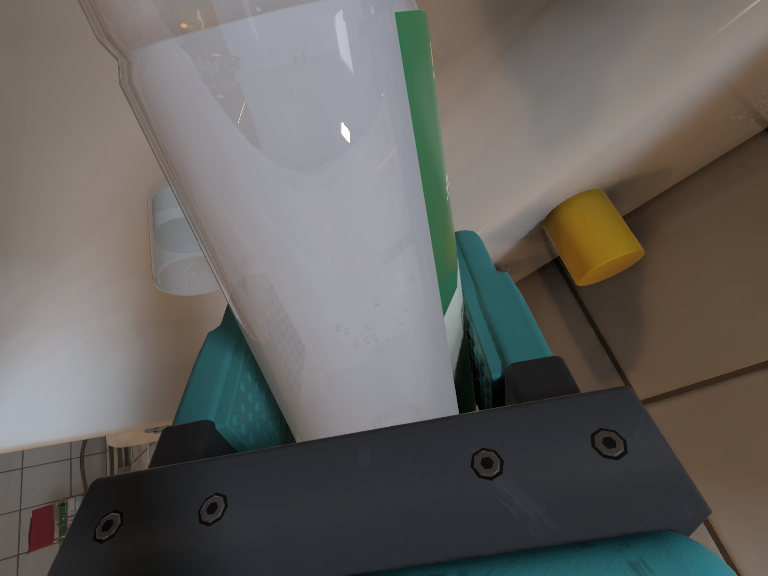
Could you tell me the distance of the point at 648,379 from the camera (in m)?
0.281

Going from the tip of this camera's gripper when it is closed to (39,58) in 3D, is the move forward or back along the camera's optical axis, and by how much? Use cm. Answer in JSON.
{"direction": "forward", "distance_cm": 2.5}

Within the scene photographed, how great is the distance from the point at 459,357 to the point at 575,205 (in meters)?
0.189

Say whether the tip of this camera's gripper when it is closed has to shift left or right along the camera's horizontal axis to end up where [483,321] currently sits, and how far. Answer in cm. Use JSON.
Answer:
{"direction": "right", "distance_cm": 2.8}

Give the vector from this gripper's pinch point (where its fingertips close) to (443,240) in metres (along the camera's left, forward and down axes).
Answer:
(-0.017, -0.056, -0.012)

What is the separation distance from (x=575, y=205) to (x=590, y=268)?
4.0 centimetres

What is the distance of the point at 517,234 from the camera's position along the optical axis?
264mm

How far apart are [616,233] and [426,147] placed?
205 mm

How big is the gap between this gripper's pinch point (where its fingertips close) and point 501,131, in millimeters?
159

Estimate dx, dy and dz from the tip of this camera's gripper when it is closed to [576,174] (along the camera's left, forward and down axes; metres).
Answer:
(-0.112, 0.086, -0.066)

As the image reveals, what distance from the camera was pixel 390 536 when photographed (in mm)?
54

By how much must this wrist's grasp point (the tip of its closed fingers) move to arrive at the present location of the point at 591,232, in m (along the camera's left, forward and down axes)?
(-0.127, 0.099, -0.036)

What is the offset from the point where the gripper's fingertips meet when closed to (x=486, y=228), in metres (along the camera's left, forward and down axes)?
(-0.071, 0.119, -0.041)

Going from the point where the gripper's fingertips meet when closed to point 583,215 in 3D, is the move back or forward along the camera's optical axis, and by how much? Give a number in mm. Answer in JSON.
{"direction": "forward", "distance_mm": 103}

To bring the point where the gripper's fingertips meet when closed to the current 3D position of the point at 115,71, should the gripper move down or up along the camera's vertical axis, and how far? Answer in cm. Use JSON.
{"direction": "up", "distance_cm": 10.0}

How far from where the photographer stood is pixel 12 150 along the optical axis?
7.15 inches

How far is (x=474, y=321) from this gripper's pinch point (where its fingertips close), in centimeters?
5.0

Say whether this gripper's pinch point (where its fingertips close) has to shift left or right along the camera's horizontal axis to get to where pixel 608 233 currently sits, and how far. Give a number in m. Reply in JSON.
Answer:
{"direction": "right", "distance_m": 0.135}

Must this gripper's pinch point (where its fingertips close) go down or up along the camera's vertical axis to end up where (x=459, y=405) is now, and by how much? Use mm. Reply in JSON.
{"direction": "down", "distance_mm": 25}

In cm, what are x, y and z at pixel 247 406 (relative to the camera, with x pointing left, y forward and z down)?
(3.1, 9.1, 2.7)
